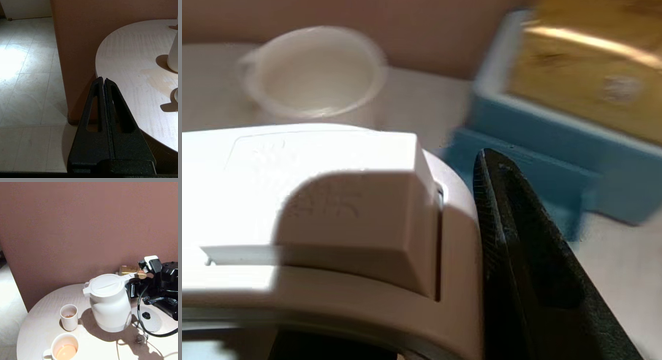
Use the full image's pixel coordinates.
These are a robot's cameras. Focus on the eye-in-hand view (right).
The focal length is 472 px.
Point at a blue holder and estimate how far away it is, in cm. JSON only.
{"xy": [582, 162], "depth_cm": 34.3}
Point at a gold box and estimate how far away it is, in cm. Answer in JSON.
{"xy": [630, 52], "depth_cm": 27.8}
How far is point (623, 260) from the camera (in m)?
0.37
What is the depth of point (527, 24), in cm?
29.5
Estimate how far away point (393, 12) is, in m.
0.43
